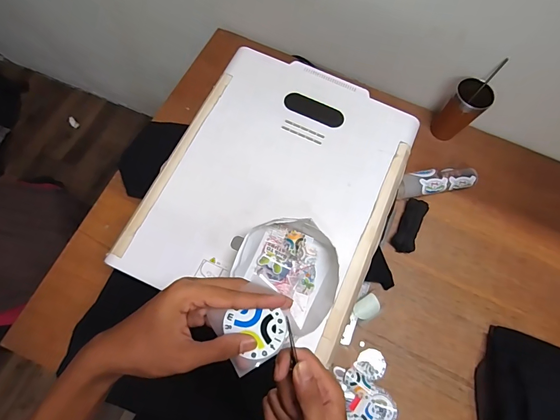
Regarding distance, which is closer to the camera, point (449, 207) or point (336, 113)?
point (336, 113)

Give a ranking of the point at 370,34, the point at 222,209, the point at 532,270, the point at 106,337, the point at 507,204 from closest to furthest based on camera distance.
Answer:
the point at 106,337 < the point at 222,209 < the point at 532,270 < the point at 507,204 < the point at 370,34

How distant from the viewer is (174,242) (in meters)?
0.581

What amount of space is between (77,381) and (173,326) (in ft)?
0.295

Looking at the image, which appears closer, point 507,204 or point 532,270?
point 532,270

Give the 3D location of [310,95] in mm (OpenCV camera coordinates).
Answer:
(60, -227, 685)

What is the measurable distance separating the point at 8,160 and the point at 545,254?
6.843 ft

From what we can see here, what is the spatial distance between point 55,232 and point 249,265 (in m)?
0.763

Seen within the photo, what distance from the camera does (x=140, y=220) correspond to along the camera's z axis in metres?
0.587

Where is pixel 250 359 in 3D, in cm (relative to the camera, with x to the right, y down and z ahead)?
(-2.8, 14.0, 32.4)

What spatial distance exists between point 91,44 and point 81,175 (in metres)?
0.643

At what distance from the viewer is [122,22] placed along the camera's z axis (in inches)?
63.56

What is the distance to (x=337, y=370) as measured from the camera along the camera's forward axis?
0.683 metres

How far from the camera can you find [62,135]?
1.711 meters

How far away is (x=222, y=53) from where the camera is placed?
958 millimetres

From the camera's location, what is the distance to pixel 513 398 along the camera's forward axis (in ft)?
2.010

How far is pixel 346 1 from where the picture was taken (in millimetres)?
1118

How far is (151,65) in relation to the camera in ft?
5.810

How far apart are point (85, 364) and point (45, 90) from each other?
6.425 feet

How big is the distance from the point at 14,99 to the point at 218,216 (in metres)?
1.991

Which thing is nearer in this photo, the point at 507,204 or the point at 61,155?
the point at 507,204

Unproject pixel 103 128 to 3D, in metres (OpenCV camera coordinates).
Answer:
(-0.879, -0.405, 1.720)

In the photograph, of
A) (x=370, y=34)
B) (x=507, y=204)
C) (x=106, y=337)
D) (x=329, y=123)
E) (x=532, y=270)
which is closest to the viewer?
(x=106, y=337)
